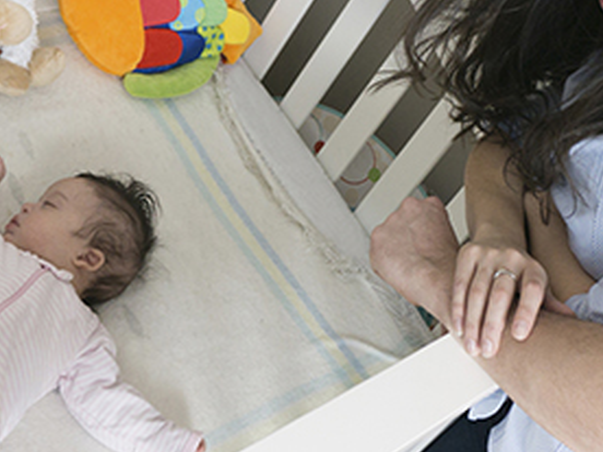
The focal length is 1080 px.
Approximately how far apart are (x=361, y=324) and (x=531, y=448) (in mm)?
436

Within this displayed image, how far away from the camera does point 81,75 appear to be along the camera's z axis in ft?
5.06

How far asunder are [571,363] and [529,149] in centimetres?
30

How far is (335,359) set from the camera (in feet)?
4.64

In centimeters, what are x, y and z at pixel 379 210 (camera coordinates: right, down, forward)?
(12, -2, 161)

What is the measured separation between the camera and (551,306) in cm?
101

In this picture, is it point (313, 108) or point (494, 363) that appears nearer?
point (494, 363)

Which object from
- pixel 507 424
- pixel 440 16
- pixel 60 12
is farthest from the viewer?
pixel 60 12

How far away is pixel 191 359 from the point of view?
1347 mm

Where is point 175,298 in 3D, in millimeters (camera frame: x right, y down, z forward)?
(-162, 93, 1400)

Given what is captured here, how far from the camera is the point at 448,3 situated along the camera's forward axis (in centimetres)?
125

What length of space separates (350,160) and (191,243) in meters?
0.32

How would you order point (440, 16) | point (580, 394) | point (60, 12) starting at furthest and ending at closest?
1. point (60, 12)
2. point (440, 16)
3. point (580, 394)

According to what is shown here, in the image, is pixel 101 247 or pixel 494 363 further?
pixel 101 247

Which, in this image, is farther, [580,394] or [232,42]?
[232,42]

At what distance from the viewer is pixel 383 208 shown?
1607 millimetres

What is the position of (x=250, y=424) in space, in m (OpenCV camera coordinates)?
(-0.06, 0.24, 1.31)

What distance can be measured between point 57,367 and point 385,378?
1.62 ft

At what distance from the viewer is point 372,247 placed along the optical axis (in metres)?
1.15

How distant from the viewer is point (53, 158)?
1.46 m

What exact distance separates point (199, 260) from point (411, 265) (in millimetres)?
416

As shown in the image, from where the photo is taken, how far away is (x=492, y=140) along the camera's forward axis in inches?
50.2

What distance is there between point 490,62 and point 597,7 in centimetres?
13
